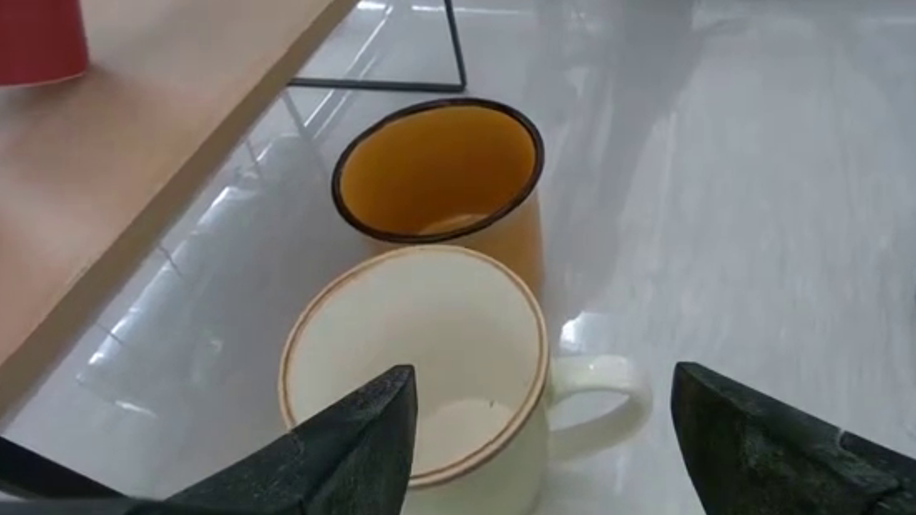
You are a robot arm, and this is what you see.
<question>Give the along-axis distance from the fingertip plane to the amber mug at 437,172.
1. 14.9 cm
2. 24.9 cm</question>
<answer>2. 24.9 cm</answer>
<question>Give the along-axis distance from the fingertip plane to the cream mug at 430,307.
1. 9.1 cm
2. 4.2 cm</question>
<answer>1. 9.1 cm</answer>
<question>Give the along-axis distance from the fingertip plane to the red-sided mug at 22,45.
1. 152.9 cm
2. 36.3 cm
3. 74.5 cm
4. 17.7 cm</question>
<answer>4. 17.7 cm</answer>
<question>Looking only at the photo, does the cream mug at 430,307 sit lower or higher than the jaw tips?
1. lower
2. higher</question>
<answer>2. higher</answer>
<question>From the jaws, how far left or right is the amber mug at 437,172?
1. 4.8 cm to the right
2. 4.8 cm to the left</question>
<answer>2. 4.8 cm to the left</answer>
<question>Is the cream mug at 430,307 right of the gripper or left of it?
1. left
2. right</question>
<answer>1. left</answer>
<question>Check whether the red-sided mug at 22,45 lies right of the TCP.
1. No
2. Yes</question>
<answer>1. No</answer>
